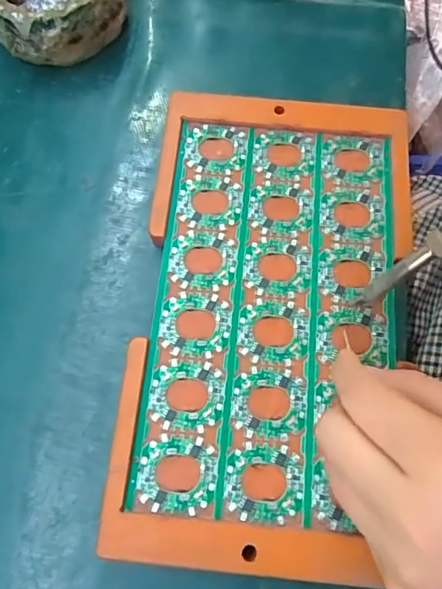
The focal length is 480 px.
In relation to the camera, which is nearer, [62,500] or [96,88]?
[62,500]

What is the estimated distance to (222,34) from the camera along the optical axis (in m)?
0.30

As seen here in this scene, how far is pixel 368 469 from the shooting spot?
0.563 feet

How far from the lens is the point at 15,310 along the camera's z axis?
259mm

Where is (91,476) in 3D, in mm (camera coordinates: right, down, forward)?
(-61, 85, 239)

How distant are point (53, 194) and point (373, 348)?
19.5 centimetres

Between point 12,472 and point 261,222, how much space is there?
172mm

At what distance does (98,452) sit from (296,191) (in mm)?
169

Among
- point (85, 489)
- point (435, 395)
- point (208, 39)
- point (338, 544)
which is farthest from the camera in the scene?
point (208, 39)

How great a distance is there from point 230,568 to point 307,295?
126mm

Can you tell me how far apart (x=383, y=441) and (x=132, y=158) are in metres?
0.20

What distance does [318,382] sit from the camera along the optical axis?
0.779ft

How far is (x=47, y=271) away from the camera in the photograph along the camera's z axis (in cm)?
26.4

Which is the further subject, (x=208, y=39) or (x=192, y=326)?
(x=208, y=39)

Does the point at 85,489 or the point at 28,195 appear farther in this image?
the point at 28,195

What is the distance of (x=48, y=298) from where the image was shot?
261 mm

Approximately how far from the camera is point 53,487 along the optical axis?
237 millimetres

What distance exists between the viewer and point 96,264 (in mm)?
265

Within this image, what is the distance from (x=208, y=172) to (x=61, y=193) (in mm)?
86

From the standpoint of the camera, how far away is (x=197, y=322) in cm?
24.5

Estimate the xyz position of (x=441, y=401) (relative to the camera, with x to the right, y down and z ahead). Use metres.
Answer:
(0.086, 0.041, 0.190)

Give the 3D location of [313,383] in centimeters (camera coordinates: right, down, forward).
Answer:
(4.5, 4.2, 23.8)

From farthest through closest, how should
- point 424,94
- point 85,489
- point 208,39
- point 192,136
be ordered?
1. point 424,94
2. point 208,39
3. point 192,136
4. point 85,489
